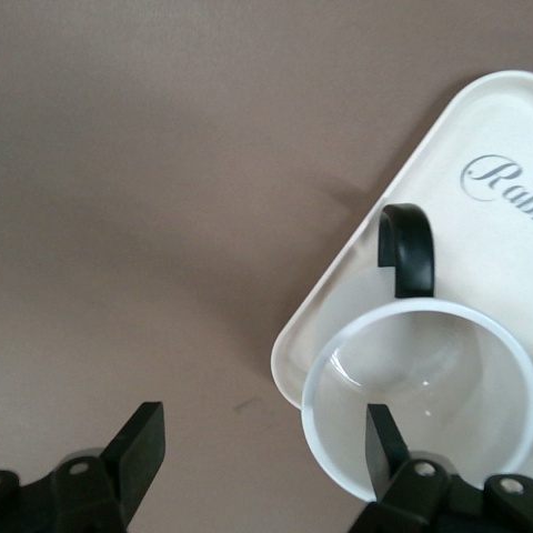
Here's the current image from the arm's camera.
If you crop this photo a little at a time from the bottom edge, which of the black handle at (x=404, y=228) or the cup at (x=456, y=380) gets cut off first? the cup
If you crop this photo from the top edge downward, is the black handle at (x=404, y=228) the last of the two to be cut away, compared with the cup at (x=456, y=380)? no
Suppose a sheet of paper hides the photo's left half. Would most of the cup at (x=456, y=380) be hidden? no
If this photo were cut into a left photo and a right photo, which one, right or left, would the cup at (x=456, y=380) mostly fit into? right
